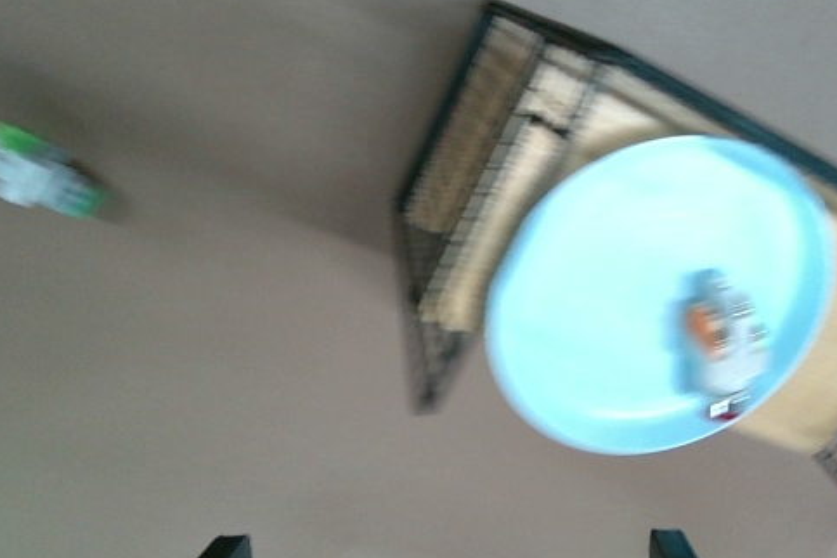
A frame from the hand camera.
Q1. Which horizontal direction in the frame leads the green cap at (35,174) to the plate at (596,305)?
A1. right

Q2. The direction from the plate at (596,305) to the green cap at (35,174) in the image: down or up?
A2. up

Q3. In the direction the gripper is pointing, would moving 10 centimetres take the fingertips beyond the green cap at (35,174)? Yes or no?
A3. no

